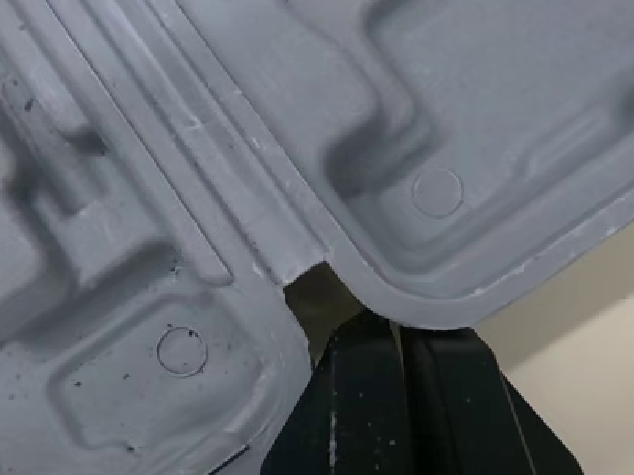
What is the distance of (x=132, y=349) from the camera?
0.10 meters

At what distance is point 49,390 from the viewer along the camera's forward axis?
3.92 inches

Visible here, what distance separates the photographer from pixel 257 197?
0.09 meters

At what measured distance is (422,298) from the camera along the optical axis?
0.267 feet

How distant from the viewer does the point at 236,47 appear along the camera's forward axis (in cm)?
9.4

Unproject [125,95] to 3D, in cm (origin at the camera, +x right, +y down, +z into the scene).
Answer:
(-2.8, -2.1, 9.3)

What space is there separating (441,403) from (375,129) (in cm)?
4.5

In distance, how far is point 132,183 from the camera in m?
0.10

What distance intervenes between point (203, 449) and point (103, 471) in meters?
0.02

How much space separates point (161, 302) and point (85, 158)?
0.03m

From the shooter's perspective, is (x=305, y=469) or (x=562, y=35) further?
(x=562, y=35)

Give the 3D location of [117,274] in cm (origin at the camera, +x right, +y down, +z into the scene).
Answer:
(-3.1, 0.6, 9.6)

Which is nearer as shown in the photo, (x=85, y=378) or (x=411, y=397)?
(x=411, y=397)

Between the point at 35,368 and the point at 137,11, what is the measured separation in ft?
0.19

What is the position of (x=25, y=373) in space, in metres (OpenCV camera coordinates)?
(-0.047, 0.022, 0.100)

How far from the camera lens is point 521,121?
0.317 ft

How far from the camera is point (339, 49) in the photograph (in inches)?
3.73

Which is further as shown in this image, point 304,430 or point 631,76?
point 631,76

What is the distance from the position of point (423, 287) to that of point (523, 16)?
4.9 cm

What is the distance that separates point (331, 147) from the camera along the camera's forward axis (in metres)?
0.09
